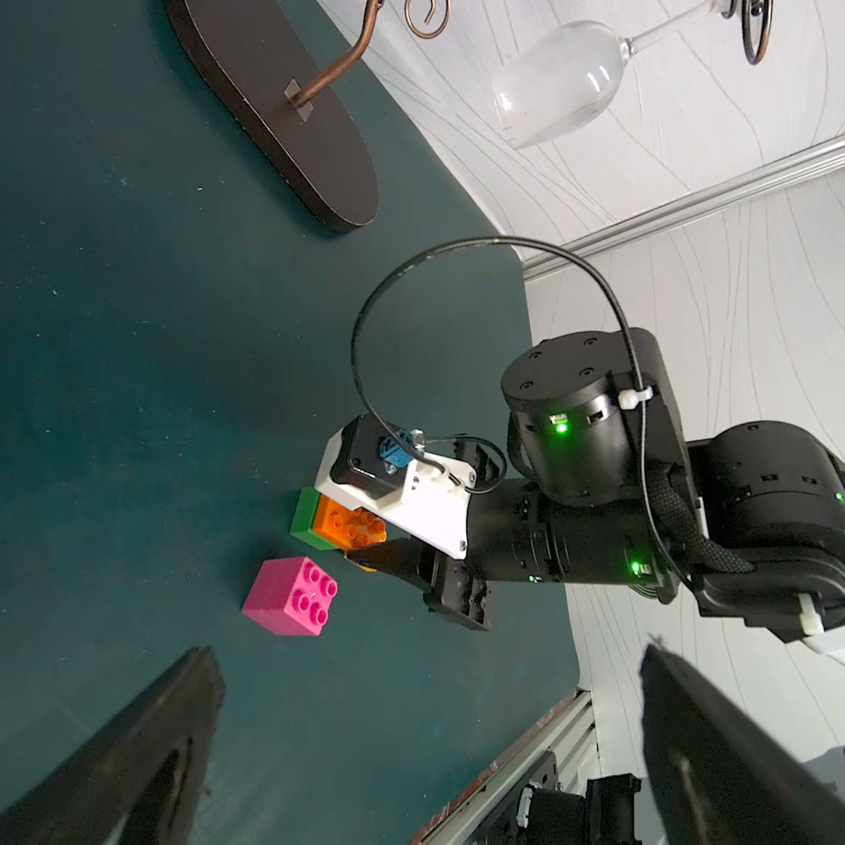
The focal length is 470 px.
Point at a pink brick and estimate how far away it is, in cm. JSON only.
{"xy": [293, 591], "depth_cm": 26.6}
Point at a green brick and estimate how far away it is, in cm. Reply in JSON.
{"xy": [308, 520], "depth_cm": 31.3}
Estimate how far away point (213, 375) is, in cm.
29.2
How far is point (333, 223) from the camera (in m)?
0.41
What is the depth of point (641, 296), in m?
0.84
